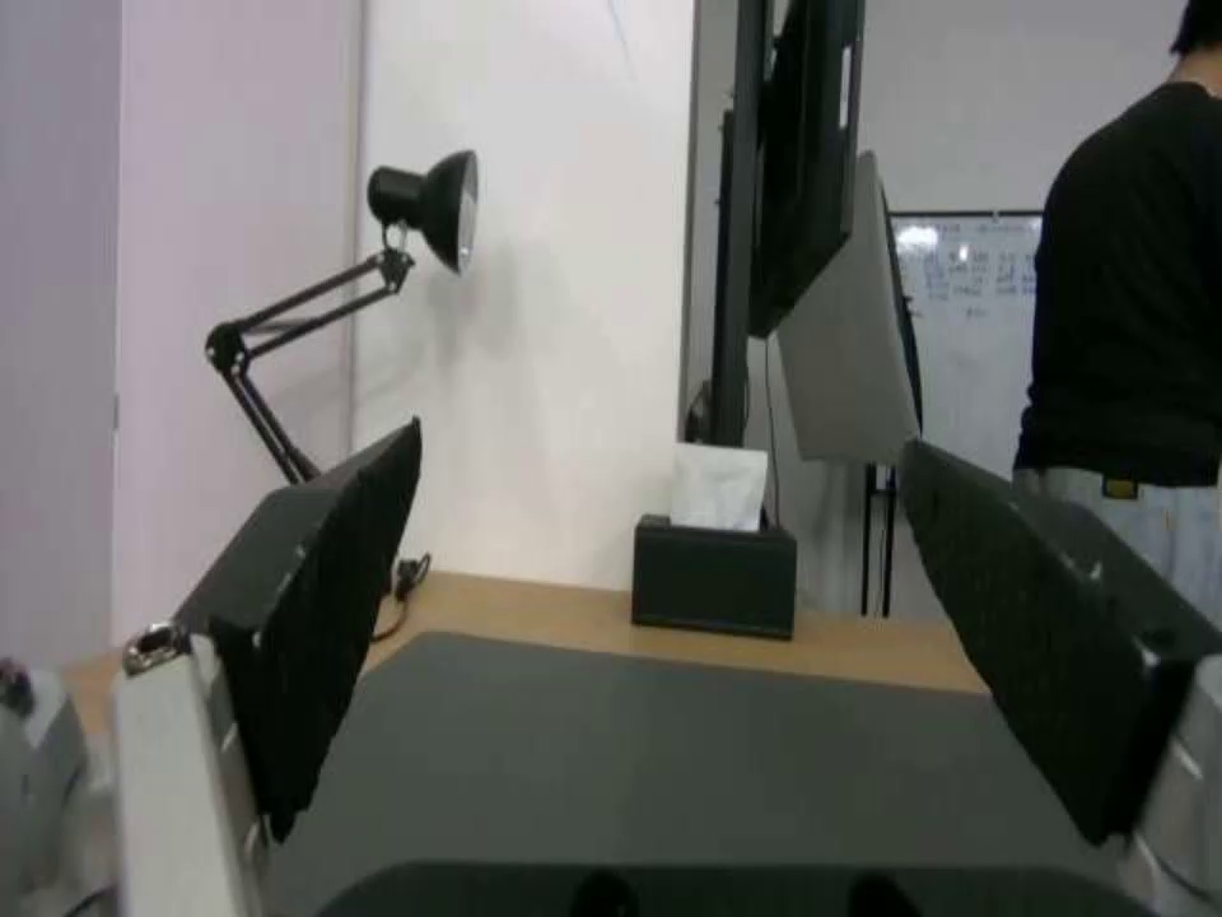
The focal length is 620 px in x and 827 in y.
1. What's the span of the tissue box at (x=714, y=581) along its longest direction (inches)? No need to be exact.
8
